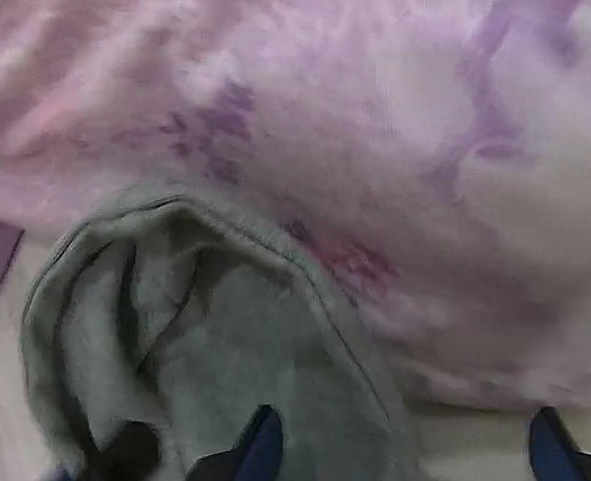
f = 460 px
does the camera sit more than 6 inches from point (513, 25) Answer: No
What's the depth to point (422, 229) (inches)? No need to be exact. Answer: 4 inches or so.
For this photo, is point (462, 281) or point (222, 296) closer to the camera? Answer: I'd say point (462, 281).
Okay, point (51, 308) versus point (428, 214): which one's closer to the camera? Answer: That's point (428, 214).
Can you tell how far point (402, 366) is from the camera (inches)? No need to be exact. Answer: Roughly 5 inches.
